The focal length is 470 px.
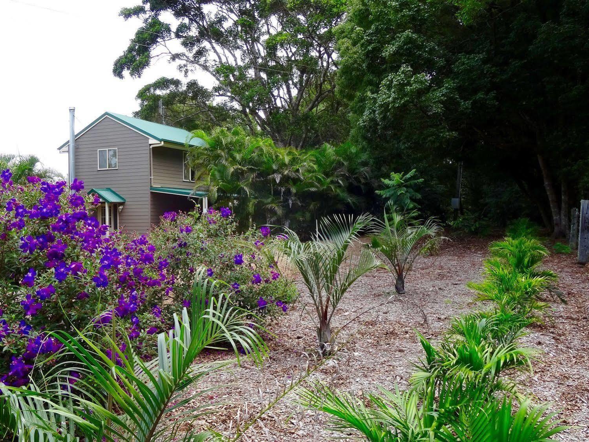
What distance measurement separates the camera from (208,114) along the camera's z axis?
2458 centimetres

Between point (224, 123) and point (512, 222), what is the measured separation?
1454 cm

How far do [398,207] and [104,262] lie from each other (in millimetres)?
12050

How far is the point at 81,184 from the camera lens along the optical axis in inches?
136

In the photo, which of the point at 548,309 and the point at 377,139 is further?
the point at 377,139

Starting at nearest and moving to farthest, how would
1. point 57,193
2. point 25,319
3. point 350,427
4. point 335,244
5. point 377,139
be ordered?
point 350,427 < point 25,319 < point 57,193 < point 335,244 < point 377,139

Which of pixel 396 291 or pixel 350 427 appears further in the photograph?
pixel 396 291

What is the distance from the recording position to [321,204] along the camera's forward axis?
15418 millimetres

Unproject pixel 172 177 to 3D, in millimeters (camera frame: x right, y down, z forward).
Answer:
(-4709, -1676, 18103)

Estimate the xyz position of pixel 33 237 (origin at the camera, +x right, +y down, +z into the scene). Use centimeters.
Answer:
(-156, 10, 278)

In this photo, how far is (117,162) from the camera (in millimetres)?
17351

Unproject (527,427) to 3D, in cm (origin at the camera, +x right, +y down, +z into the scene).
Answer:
(85, 76, 175)

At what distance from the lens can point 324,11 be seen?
1968 centimetres

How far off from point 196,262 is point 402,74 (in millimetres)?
8572

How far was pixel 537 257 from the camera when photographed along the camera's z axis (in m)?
7.14

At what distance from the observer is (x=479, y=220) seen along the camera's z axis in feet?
54.4

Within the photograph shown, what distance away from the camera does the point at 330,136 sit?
23961 millimetres

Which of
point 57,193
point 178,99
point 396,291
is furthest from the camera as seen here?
point 178,99

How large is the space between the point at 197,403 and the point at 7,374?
1144mm

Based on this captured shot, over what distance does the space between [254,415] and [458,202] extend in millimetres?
16549

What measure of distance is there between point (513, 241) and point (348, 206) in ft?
27.3

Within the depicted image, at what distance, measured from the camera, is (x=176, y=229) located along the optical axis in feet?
14.9

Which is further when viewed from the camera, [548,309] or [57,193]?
[548,309]
